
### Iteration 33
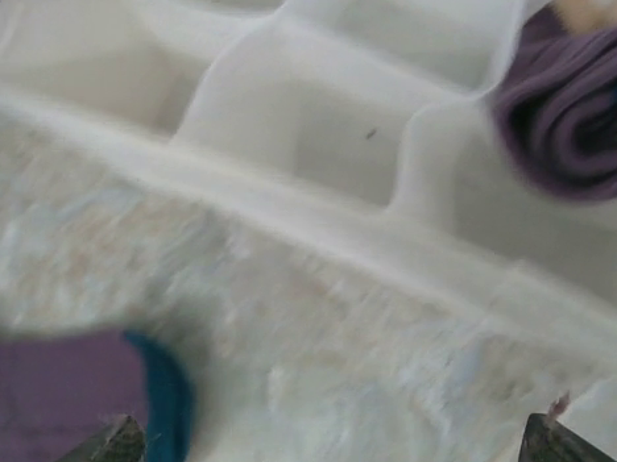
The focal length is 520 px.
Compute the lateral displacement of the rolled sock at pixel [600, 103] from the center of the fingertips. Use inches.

3.2 in right

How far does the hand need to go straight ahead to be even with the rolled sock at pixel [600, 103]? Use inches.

roughly 3.5 in


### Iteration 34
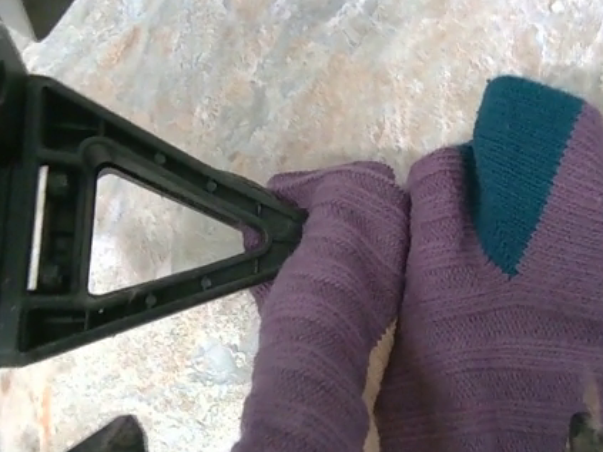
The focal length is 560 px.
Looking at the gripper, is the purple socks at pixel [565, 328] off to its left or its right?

right


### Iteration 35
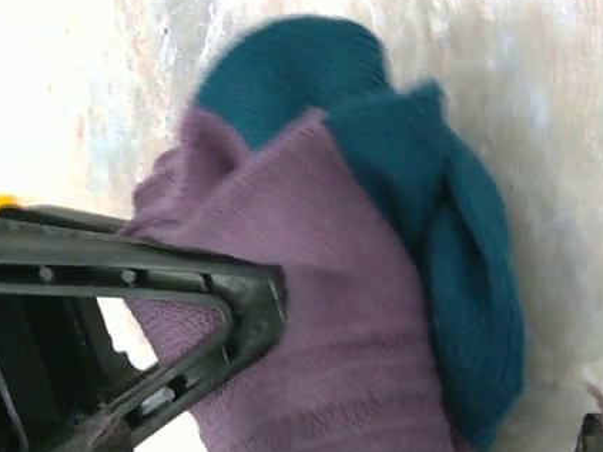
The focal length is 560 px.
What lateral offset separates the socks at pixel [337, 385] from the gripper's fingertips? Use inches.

0.1 in left

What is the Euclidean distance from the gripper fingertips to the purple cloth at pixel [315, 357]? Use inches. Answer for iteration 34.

roughly 1.3 in

